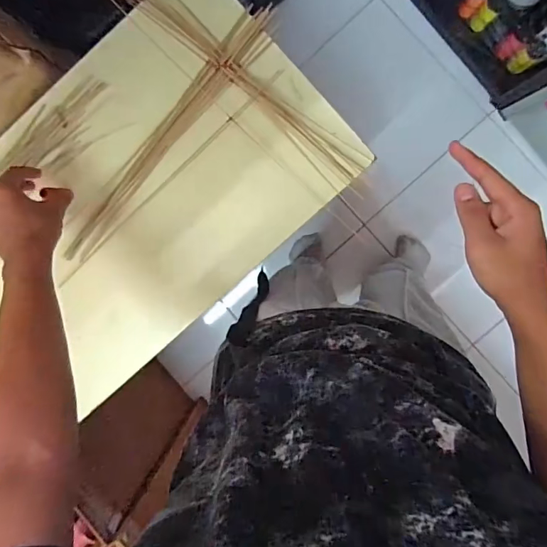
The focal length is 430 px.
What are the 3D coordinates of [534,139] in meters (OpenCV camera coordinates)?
(0.790, -0.415, 1.238)

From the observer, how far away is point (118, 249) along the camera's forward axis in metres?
0.651

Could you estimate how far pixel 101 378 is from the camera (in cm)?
67.5

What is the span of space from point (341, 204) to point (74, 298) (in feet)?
2.928

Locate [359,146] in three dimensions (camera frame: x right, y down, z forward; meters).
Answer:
(0.123, -0.184, 0.585)

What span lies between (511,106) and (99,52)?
114.6cm

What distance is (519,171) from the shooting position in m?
1.313

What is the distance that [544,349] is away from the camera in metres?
0.359

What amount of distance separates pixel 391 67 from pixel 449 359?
3.842ft

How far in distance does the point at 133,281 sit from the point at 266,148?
0.946 ft

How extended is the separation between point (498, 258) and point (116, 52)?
56.8cm

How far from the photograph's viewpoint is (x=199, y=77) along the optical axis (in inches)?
22.87

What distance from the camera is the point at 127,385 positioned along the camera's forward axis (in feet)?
2.279

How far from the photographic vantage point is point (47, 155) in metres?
0.609

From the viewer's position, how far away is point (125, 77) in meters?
0.607

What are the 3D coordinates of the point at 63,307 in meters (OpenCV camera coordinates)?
(-0.313, 0.044, 0.654)

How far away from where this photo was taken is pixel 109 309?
26.31 inches

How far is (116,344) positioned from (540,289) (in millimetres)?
571
